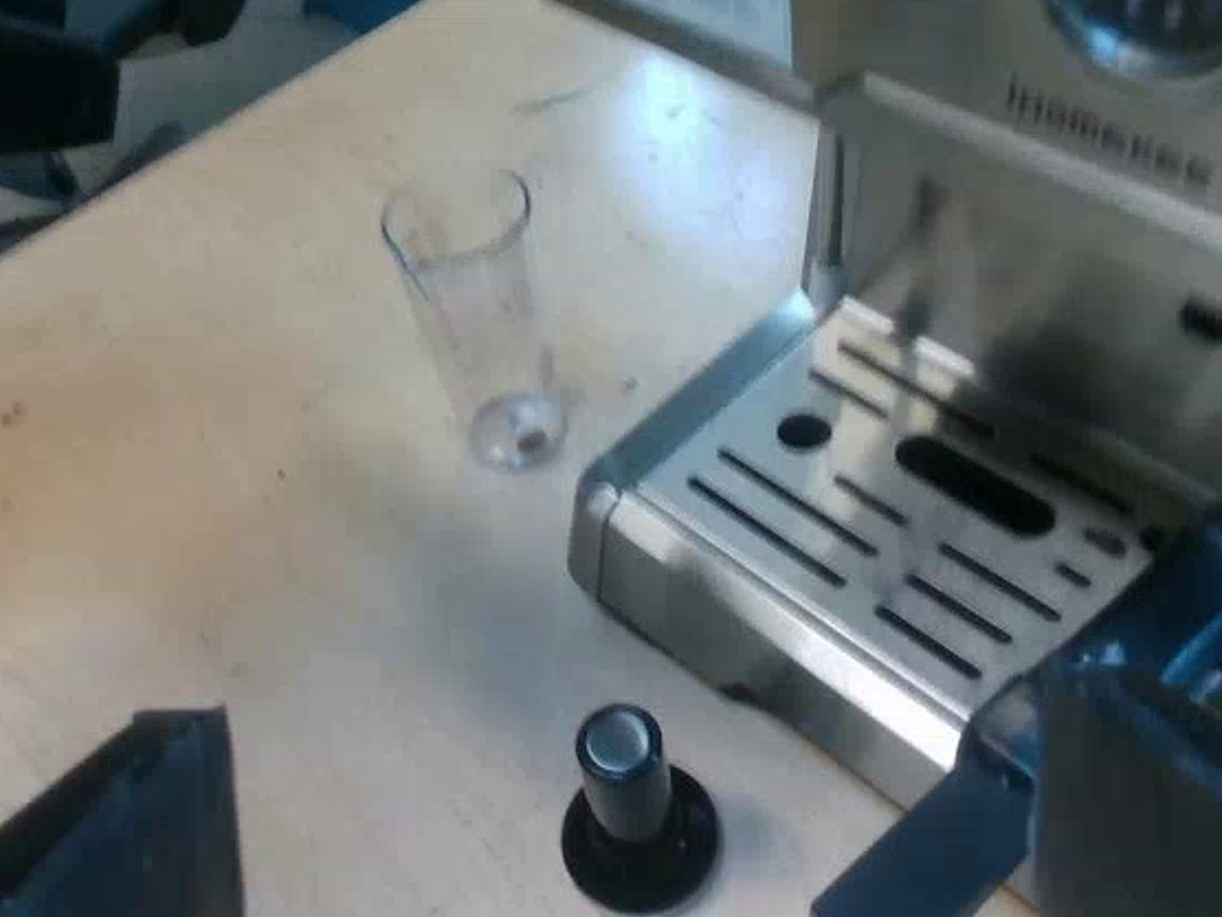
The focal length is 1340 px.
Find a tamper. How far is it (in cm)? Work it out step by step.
Pixel: (634, 814)
Endpoints: (573, 802), (716, 824)
Size in pixels = sqrt((716 - 573)^2 + (824 - 802)^2) = 145 px
Real size ≈ 4.6 cm
Distance = focal length * real size / size in pixels = 1340 * 4.6 / 145 = 42.5 cm
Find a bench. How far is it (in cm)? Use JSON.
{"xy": [220, 473], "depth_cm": 55.6}
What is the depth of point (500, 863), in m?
0.433
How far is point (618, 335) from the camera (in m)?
0.578
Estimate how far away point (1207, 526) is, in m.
0.291
